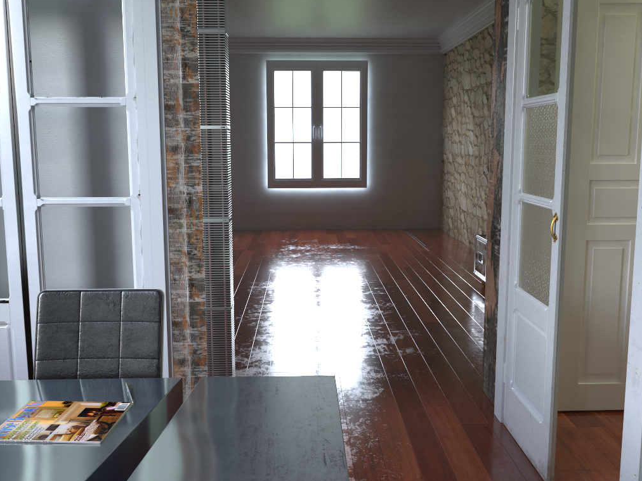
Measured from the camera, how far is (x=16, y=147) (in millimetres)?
2387

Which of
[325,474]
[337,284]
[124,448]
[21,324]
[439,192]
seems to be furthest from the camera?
[439,192]

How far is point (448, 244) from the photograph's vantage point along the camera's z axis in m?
7.81

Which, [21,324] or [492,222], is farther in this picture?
[492,222]

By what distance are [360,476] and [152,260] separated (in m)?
1.29

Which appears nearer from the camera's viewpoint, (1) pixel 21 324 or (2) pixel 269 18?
(1) pixel 21 324

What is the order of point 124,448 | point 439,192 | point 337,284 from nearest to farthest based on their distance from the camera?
point 124,448 → point 337,284 → point 439,192

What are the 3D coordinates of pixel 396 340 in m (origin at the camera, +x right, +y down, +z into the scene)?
(0.54, 0.72, 4.09)

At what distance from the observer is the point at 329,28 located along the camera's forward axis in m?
7.76

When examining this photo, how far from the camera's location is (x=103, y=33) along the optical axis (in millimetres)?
2650

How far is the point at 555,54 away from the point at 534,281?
0.97 m

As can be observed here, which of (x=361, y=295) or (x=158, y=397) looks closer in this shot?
(x=158, y=397)

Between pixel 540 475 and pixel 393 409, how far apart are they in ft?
2.70

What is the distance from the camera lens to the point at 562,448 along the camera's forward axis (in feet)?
8.79

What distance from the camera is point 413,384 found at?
3366 millimetres

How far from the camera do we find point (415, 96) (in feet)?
28.9

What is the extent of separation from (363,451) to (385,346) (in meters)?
1.36

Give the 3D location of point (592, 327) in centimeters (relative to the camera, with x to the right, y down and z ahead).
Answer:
(140, 45, 293)

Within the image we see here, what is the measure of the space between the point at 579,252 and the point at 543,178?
69 centimetres

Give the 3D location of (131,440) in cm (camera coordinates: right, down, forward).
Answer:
(-50, 53, 152)

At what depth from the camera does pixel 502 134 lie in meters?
2.85

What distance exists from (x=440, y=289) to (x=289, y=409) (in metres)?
4.02

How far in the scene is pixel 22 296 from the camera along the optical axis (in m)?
2.50
